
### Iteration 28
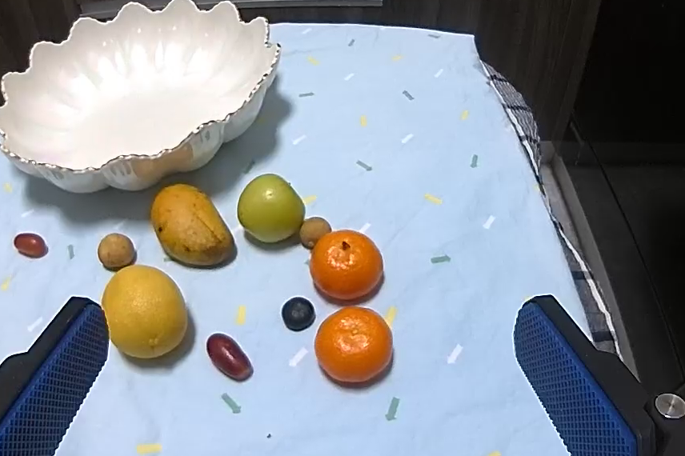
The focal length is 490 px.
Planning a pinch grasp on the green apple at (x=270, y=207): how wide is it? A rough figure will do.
2 inches
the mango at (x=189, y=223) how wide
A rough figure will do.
2 inches

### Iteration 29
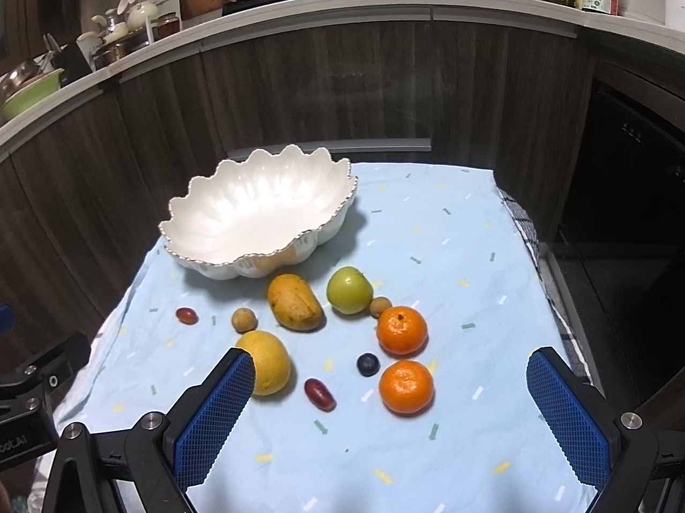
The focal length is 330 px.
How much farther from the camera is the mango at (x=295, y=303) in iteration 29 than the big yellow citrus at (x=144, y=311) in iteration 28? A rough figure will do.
2 inches
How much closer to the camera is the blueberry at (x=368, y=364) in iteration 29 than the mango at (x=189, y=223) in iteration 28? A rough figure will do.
2 inches
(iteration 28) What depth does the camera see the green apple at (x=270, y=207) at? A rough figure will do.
13 inches
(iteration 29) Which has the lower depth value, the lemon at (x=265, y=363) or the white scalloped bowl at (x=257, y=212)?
The lemon
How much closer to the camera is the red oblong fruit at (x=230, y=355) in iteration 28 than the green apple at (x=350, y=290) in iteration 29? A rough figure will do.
2 inches
